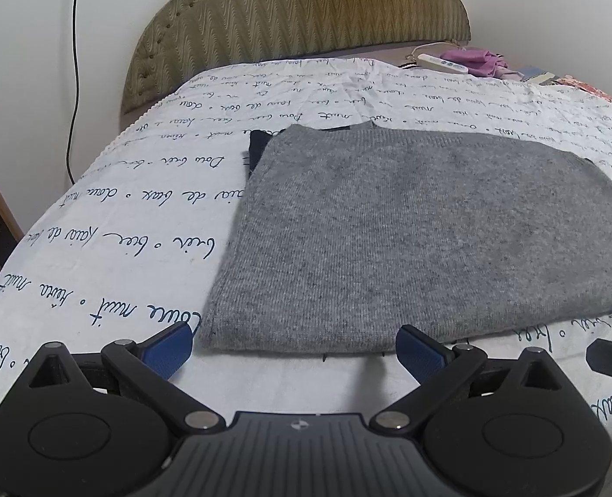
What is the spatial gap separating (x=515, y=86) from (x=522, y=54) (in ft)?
5.040

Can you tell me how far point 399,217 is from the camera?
22.6 centimetres

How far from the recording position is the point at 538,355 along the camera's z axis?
0.254ft

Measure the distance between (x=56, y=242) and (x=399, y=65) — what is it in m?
1.008

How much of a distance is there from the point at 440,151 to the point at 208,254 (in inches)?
8.96

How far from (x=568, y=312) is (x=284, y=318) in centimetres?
18.7

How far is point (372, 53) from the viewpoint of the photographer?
1.066 metres

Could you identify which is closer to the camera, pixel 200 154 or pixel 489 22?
pixel 200 154

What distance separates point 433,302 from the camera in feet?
0.589

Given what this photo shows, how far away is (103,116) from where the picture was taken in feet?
2.258

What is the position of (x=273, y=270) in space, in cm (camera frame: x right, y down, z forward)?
(-2.0, 1.3, 19.4)

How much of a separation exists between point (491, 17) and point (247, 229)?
7.715ft

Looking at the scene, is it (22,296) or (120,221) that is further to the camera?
(120,221)

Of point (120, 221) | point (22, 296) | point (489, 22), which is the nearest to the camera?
point (22, 296)

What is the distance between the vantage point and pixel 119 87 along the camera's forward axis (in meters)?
0.680

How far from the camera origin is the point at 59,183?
2.200 feet

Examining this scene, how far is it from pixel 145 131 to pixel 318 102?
0.266 meters

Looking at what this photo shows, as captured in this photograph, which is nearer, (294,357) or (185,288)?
(294,357)

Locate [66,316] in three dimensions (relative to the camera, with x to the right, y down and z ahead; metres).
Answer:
(-0.170, 0.048, 0.181)

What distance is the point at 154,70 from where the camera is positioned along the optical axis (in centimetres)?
69.5

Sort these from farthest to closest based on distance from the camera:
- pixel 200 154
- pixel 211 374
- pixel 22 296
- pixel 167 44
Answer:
pixel 167 44 → pixel 200 154 → pixel 22 296 → pixel 211 374

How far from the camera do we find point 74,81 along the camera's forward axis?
0.583 m

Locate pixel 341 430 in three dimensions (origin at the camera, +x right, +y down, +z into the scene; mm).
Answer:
(8, 37, 59)
